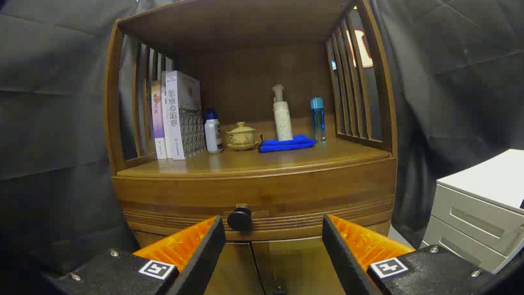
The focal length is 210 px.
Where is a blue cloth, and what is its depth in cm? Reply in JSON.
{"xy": [301, 142], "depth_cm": 51.1}
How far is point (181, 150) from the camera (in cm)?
47.3
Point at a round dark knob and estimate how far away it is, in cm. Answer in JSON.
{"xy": [238, 219], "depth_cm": 29.9}
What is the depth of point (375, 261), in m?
0.073
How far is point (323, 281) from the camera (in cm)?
33.2
